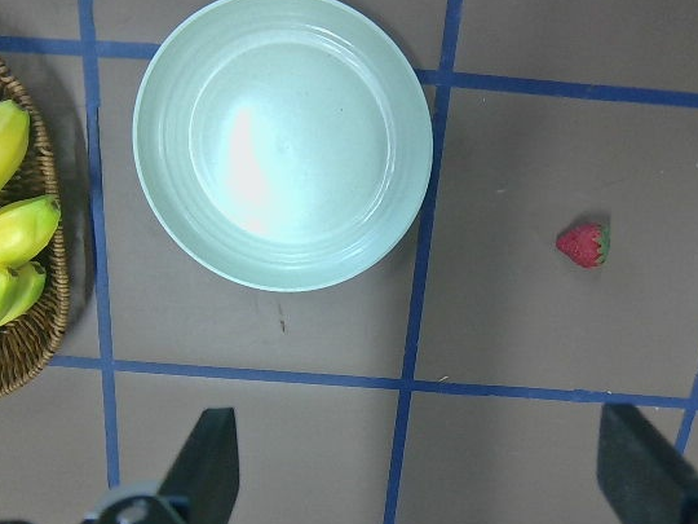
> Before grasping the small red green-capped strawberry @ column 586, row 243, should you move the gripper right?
Yep
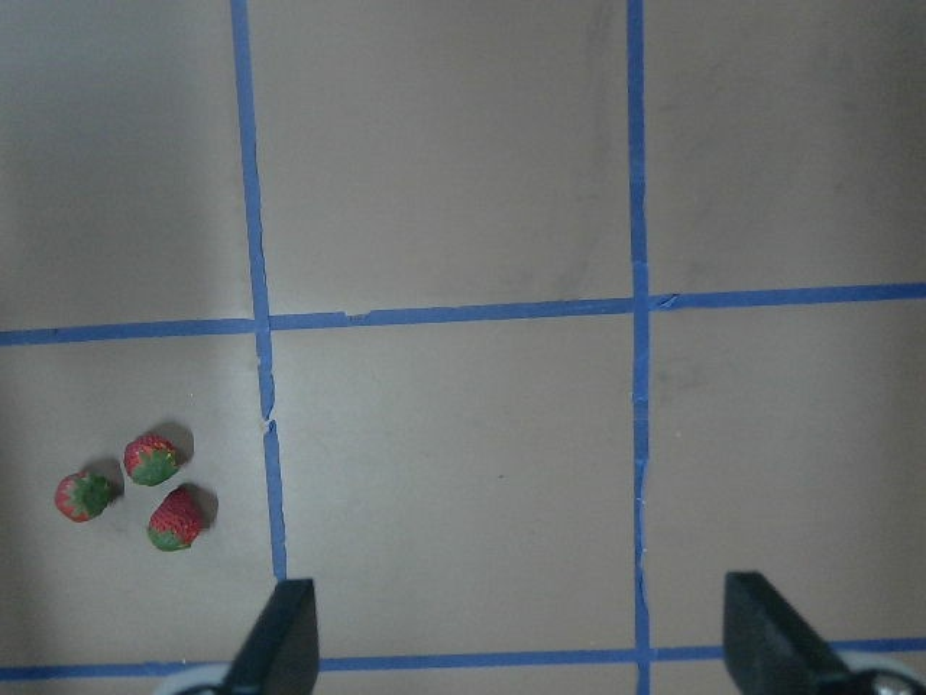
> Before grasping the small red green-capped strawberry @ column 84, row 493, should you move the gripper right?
Nope
